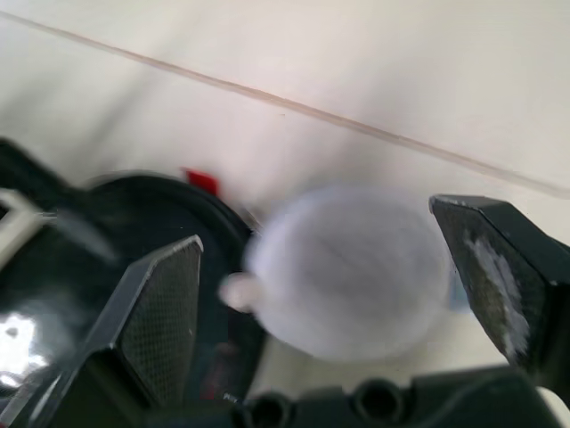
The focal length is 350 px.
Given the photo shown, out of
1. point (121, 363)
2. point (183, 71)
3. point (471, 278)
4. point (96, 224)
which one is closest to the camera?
point (121, 363)

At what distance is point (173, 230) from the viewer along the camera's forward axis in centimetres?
19.9

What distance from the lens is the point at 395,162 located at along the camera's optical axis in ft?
0.712

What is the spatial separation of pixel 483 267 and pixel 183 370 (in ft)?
0.231

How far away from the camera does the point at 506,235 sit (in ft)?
0.223

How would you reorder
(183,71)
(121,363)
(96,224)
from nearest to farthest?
1. (121,363)
2. (96,224)
3. (183,71)

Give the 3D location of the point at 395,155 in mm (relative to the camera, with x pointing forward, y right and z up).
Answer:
(220, 72, 37)

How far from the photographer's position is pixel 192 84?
0.259 meters

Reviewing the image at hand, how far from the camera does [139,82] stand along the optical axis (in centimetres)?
26.4

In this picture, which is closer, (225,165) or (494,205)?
(494,205)

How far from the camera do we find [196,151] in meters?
0.230

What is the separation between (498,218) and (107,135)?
244 mm

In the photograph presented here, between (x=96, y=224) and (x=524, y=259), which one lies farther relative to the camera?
(x=96, y=224)

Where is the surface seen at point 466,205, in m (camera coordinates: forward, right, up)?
(0.081, 0.043, 0.002)

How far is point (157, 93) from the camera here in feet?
0.845

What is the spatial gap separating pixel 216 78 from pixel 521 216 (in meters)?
0.234

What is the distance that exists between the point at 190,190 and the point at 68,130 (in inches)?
4.52

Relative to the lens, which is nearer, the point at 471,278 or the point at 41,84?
the point at 471,278

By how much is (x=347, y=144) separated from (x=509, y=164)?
3.85 inches

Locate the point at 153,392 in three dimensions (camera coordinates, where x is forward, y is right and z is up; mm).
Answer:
(66, -24, -34)

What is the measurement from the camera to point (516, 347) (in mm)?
67

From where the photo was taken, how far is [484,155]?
8.44 inches

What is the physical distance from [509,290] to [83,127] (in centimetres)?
26.9
